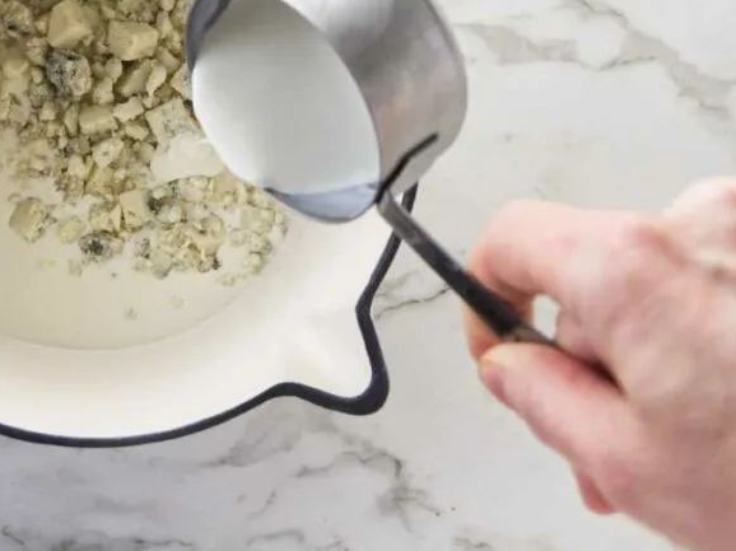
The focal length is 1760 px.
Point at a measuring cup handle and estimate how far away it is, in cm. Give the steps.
Location: (460, 278)
Edges: (380, 202), (558, 348)
Span in the image = √((558 − 380)² + (348 − 202)²) = 230 px
Actual span ≈ 6.2 cm
Distance = focal length × actual span / span in the image = 1760 × 6.2 / 230 = 47.4 cm
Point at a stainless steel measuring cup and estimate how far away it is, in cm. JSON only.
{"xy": [382, 75], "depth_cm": 47.9}
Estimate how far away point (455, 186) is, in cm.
60.7
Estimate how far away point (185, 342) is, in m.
0.608
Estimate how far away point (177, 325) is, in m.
0.616
